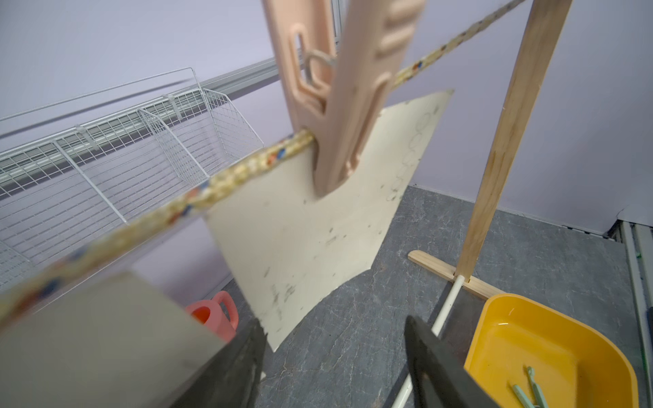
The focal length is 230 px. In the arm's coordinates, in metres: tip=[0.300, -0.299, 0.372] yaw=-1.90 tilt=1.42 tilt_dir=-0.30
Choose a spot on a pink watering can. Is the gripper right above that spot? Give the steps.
Pink watering can: at (205, 310)
Spot straight below the gripper: below the image
Offset right in the image ≈ -0.261 m
Offset up in the image ≈ 0.170 m
Image right, in the arm's axes = (cos(yaw), sin(yaw)) = (cos(-1.90), sin(-1.90)) = (-0.323, -0.946)
Image up, in the arm's axes = (-sin(yaw), cos(yaw)) = (0.946, -0.323)
Move = offset right * image right + offset up * image up = -0.261 * (-0.323, -0.946) + 0.170 * (0.946, -0.323) = (0.245, 0.192) m
Target = tip + move = (0.300, -0.299) + (0.245, 0.192) = (0.545, -0.107) m
Distance to move = sqrt(0.245^2 + 0.192^2) = 0.311 m
Lined up (within 0.02 m)? 0.311 >= 0.02, so no
